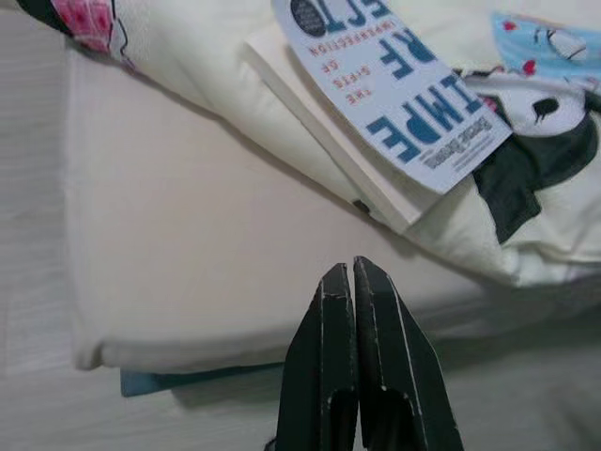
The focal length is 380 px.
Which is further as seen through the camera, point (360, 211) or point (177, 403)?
point (177, 403)

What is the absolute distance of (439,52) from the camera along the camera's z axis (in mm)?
334

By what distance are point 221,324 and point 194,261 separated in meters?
0.06

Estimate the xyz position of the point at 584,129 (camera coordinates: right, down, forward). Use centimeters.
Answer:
(23.2, -8.1, 31.8)

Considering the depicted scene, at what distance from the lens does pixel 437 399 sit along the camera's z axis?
0.216 ft

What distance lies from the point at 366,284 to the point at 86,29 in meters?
0.43

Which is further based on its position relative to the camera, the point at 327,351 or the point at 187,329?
the point at 187,329

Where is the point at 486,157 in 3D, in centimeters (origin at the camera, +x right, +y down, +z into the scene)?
(14.7, -5.6, 31.2)

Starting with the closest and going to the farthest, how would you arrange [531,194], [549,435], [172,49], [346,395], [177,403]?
[346,395] < [531,194] < [172,49] < [177,403] < [549,435]

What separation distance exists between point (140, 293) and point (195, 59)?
21.9cm

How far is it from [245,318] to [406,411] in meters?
0.27

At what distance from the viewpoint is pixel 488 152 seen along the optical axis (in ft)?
1.00

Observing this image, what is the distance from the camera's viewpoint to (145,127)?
14.54 inches

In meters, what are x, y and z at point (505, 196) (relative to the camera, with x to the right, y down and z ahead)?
(0.161, -0.024, 0.308)

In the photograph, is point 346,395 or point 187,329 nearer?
point 346,395

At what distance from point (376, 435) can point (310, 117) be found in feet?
0.94

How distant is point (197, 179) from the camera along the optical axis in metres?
0.35

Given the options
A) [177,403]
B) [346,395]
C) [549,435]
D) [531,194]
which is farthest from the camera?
[549,435]

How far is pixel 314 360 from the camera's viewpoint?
0.07 m

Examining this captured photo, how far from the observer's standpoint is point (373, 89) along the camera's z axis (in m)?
0.30

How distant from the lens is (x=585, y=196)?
1.025 feet

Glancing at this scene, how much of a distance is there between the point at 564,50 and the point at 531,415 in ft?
2.61

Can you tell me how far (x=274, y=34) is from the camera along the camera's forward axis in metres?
0.31
